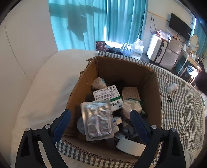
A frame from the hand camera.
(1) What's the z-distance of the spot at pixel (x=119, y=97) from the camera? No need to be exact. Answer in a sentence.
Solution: From the look of it, the spot at pixel (x=119, y=97) is 23 cm from the camera.
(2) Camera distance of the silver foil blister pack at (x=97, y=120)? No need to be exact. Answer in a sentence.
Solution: In camera coordinates, the silver foil blister pack at (x=97, y=120) has a depth of 17 cm.
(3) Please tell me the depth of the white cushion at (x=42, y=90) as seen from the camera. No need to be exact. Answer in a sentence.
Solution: The depth of the white cushion at (x=42, y=90) is 34 cm.
